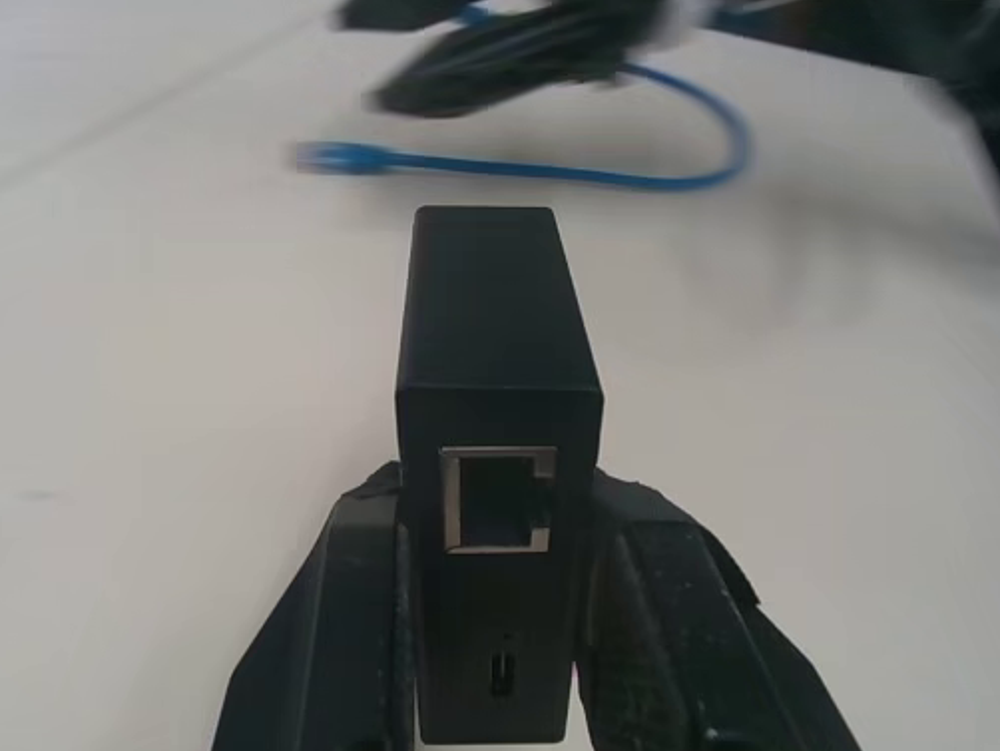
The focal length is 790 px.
Q1. In the real world, how wide is the small black box, in millimetres? Tell me briefly.
A1. It's about 18 mm across.

Q2. What is the length of the small black box at its widest or tallest, whichever is longer, in millimetres? Tell me briefly.
A2. It comes to about 68 mm.

Q3. In this picture, how far from the camera is the small black box, in millimetres? Tell me briefly.
A3. Roughly 76 mm from the viewpoint.

